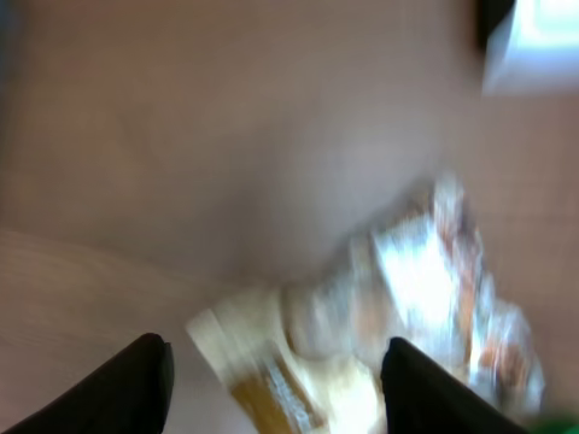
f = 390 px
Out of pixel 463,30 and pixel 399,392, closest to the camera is pixel 399,392.
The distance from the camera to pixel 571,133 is 302 mm.
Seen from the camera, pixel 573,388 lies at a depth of 312 mm.
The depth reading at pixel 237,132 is 297 mm.
